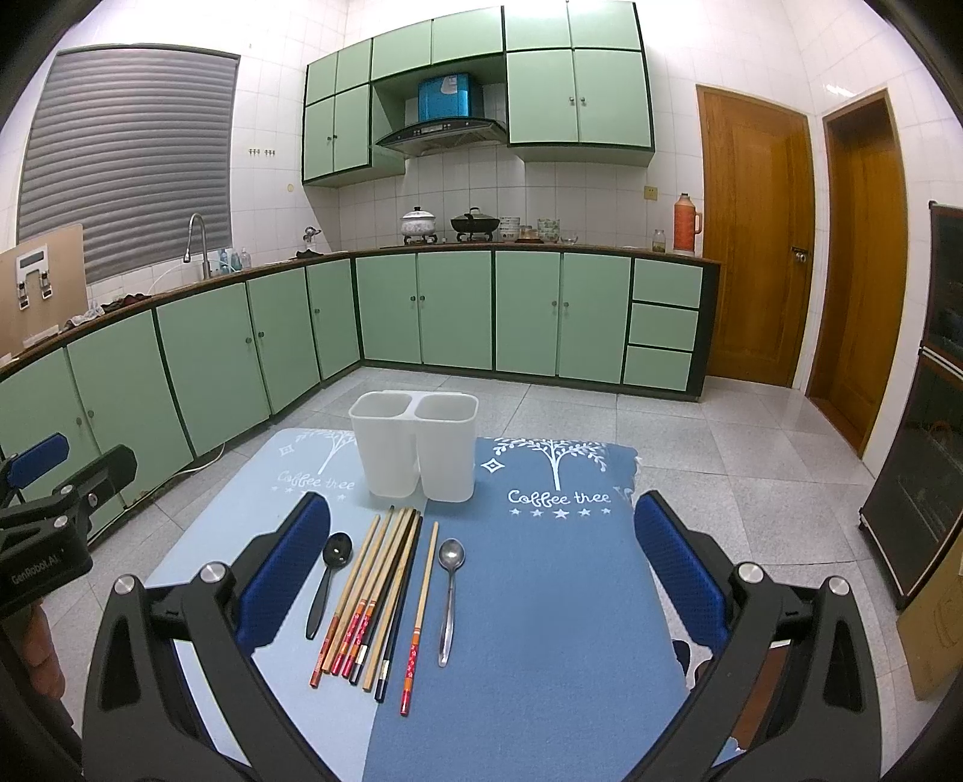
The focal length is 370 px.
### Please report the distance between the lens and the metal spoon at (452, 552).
It's roughly 371 mm from the lens.

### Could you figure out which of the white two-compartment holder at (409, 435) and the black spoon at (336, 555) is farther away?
The white two-compartment holder is further.

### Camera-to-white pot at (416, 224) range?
Close to 2149 mm.

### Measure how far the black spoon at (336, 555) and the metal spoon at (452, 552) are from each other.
They're about 129 mm apart.

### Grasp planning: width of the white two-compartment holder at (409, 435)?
143 mm or so.

